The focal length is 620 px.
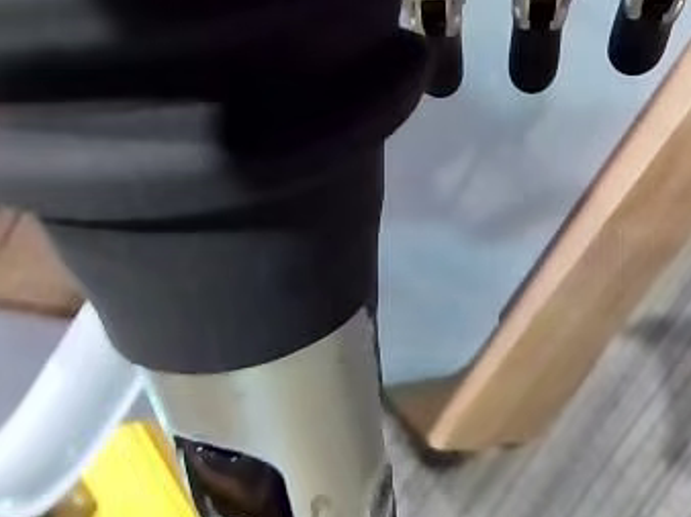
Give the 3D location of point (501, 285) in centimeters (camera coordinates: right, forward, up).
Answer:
(11.9, 45.8, -2.0)

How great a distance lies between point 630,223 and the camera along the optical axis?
0.473 m

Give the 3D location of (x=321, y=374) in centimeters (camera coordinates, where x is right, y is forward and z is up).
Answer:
(-0.3, 9.2, -1.7)

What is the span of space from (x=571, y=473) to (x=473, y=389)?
215 mm

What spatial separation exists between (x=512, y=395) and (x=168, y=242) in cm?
49.3

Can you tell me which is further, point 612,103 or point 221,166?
point 612,103

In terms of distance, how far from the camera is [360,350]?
0.096 m

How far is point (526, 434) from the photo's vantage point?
600 mm

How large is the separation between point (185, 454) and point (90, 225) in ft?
0.139

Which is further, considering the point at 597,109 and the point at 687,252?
the point at 687,252

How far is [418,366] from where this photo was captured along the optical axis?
452 millimetres

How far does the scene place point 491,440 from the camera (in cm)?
55.0

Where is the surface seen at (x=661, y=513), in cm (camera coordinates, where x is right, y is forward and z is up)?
(29.4, 55.3, -23.9)

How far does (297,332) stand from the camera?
0.085m

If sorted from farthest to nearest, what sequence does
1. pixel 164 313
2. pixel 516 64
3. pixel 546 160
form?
pixel 546 160 → pixel 516 64 → pixel 164 313

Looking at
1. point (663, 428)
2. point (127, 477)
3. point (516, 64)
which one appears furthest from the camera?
point (127, 477)

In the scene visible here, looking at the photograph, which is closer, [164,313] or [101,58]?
[101,58]

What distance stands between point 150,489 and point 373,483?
63.2 centimetres

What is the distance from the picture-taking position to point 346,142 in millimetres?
61

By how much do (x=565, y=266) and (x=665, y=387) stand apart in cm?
21.4

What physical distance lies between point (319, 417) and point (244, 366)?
0.053 ft

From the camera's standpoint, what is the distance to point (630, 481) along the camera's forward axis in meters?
0.576

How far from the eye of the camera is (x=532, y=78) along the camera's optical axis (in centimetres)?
17.8
